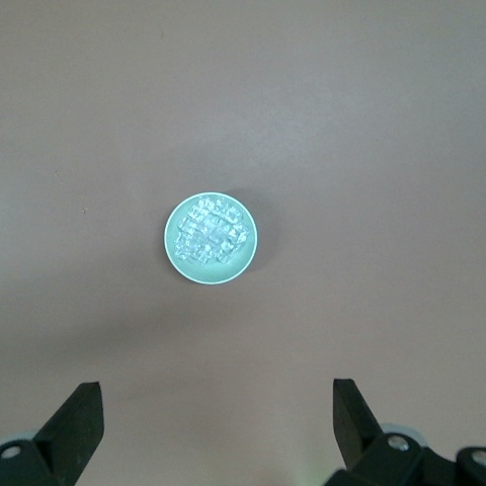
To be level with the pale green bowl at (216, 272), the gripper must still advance 42.7 cm.
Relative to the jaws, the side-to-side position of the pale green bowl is 2.7 cm to the left.
